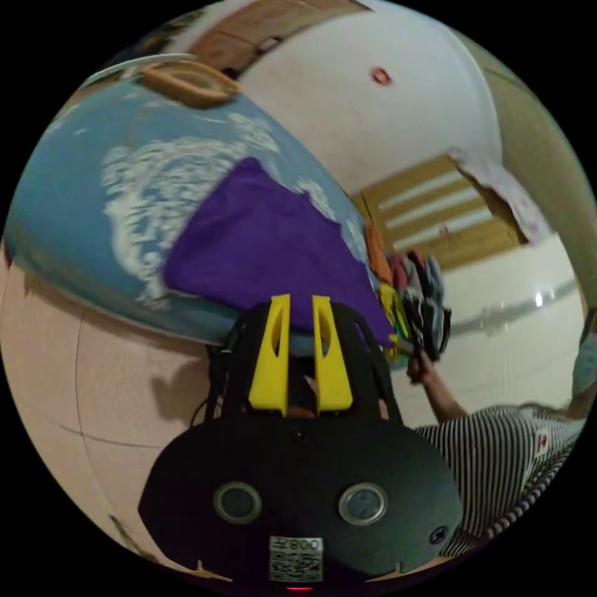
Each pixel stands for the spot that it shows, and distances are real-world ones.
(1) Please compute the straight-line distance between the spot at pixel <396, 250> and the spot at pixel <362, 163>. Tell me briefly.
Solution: Roughly 1.82 meters in a straight line.
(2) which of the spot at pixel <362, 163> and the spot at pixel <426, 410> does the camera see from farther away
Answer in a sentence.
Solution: The spot at pixel <362, 163> is more distant.
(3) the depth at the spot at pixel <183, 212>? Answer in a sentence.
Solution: That's 0.32 meters.
